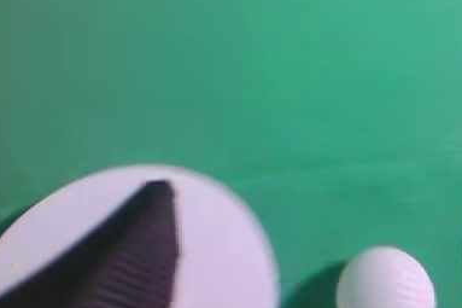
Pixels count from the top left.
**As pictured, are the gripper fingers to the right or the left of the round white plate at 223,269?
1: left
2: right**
2

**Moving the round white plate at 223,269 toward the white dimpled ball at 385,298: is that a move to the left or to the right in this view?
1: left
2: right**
2

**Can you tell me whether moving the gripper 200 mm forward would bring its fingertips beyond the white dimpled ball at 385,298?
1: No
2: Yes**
2

